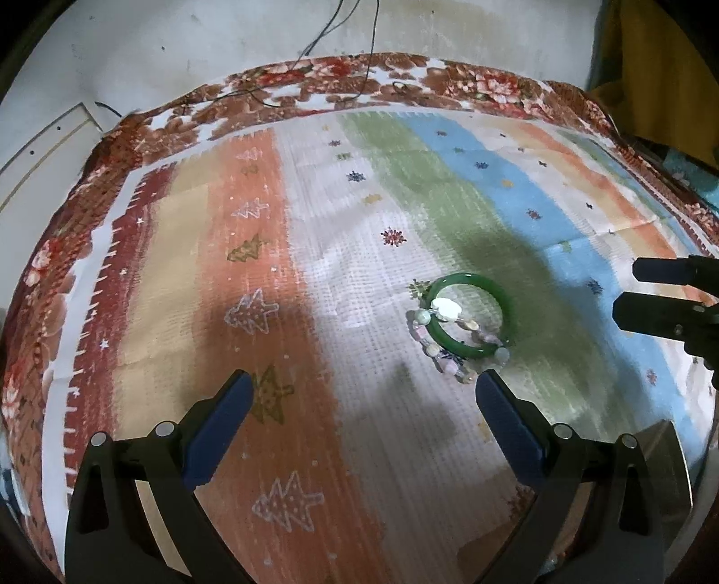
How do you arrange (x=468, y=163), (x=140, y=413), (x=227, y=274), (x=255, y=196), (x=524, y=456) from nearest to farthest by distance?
(x=524, y=456) < (x=140, y=413) < (x=227, y=274) < (x=255, y=196) < (x=468, y=163)

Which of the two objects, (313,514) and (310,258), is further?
(310,258)

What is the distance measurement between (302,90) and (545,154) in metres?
0.57

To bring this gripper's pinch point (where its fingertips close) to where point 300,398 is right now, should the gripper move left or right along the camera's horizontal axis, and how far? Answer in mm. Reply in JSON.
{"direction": "left", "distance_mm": 39}

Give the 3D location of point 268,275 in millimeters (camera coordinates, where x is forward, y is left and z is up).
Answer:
(218, 79, 18)

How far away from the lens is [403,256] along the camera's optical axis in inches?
9.22

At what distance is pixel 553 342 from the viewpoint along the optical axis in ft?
0.60

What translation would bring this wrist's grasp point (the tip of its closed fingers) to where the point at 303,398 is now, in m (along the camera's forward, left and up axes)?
(0.030, 0.038, -0.028)

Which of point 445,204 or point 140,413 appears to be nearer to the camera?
point 140,413

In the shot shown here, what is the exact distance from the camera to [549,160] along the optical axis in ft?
1.27

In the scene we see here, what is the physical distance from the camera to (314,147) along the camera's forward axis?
35.9cm

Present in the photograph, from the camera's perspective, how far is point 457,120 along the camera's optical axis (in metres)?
0.46

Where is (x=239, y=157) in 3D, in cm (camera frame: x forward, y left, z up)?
(35.1, 18.9, 21.2)

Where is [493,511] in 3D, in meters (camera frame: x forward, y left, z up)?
(0.114, -0.077, -0.128)

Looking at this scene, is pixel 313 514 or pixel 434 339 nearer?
pixel 313 514

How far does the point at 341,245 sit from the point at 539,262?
19.6cm

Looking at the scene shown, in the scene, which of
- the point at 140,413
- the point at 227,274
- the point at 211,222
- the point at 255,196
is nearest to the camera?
the point at 140,413

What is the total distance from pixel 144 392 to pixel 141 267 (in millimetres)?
150

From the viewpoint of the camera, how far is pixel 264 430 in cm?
14.6

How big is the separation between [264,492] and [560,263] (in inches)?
12.69

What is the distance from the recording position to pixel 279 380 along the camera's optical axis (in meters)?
0.17

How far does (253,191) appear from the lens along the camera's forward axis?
0.29 metres

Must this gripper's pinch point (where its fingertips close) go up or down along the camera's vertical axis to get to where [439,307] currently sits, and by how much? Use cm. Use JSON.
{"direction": "up", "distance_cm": 2.8}

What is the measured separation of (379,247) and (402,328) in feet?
0.27

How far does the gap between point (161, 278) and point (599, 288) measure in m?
0.45

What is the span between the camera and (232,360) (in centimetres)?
17.4

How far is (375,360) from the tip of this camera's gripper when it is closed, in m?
0.05
